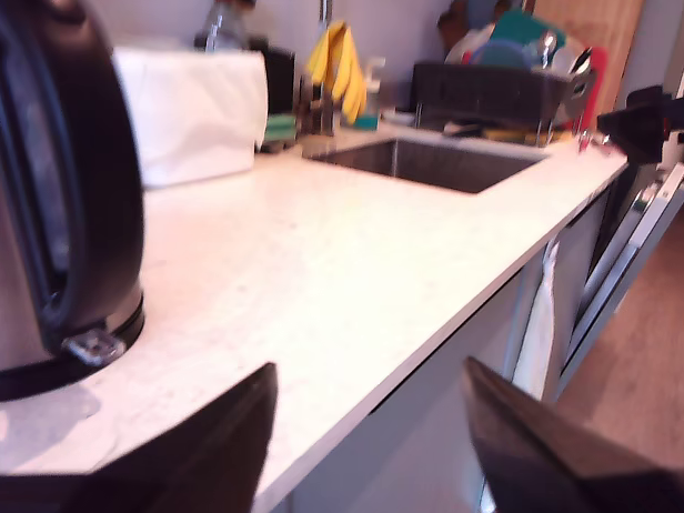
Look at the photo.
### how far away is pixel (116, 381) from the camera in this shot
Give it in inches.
It's about 12.3 in away.

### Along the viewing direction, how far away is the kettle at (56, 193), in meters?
It's 0.251 m away.

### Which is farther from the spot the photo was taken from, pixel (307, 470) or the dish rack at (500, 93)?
The dish rack at (500, 93) is further.

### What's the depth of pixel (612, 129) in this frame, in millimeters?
It's about 382 mm away.

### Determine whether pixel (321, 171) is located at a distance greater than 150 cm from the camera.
no

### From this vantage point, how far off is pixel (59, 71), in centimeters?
It's 21.4 cm away.

